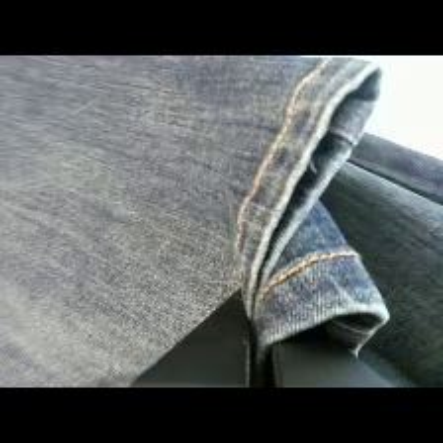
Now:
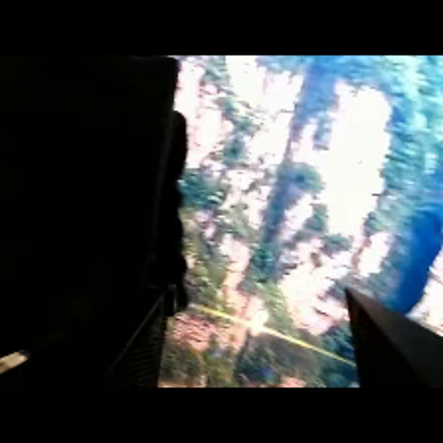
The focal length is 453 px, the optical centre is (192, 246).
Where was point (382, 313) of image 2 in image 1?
on the gripper
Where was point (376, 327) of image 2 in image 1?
on the gripper
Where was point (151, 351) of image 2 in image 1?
on the gripper
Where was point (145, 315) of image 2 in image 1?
on the gripper
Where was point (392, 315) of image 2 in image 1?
on the gripper
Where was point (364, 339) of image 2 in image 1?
on the gripper
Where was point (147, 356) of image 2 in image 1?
on the gripper
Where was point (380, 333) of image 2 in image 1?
on the gripper
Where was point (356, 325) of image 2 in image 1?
on the gripper
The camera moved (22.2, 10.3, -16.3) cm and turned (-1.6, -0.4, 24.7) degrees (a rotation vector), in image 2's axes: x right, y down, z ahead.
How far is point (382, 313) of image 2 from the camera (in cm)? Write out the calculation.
In image 1: it moves with the camera, so can't triangulate
Depth by eye ≈ 13.9 cm
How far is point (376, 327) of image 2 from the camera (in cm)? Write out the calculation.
In image 1: it moves with the camera, so can't triangulate
Depth by eye ≈ 13.2 cm
